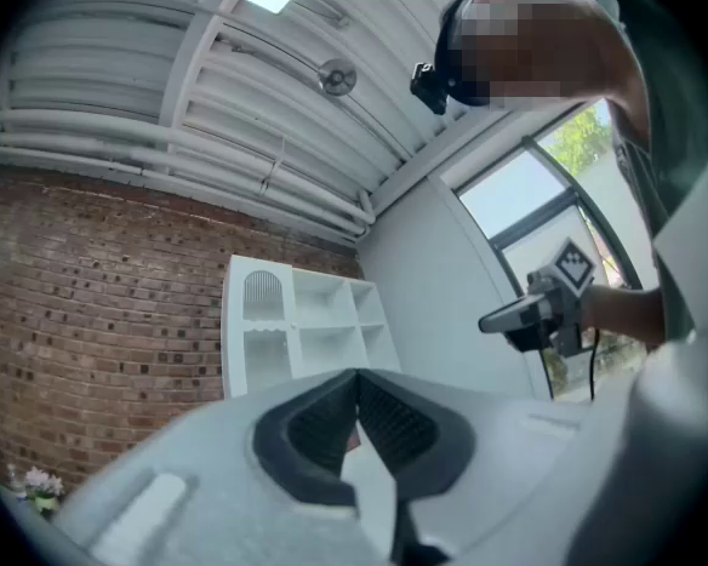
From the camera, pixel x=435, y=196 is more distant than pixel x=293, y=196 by twenty-one centimetres.
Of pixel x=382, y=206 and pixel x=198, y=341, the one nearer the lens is pixel x=198, y=341.
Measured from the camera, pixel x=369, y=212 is one hundred sixty centimetres away.
